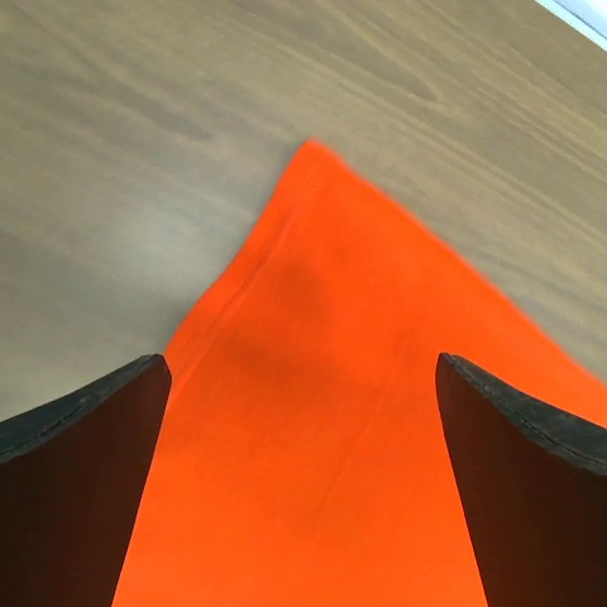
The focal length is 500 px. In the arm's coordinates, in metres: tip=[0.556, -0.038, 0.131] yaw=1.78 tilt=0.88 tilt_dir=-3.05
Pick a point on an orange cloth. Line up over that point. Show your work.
Orange cloth: pixel (301, 481)
Spot straight below the gripper: (282, 340)
Offset right in the image ~ 0.010 m
Offset up in the image ~ -0.074 m
Image right, in the arm's axes = (cos(yaw), sin(yaw)) = (cos(1.78), sin(1.78)) = (-0.208, 0.978)
Image up, in the arm's axes = (-sin(yaw), cos(yaw)) = (-0.978, -0.208)
Move = offset right * image right + offset up * image up = 0.010 * (-0.208, 0.978) + (-0.074) * (-0.978, -0.208) = (0.070, 0.025) m
Target = tip + move = (0.556, -0.038) + (0.070, 0.025) = (0.626, -0.013) m
Distance to move = sqrt(0.070**2 + 0.025**2) = 0.074 m
Already lined up (within 0.02 m)? 0.074 >= 0.02, so no
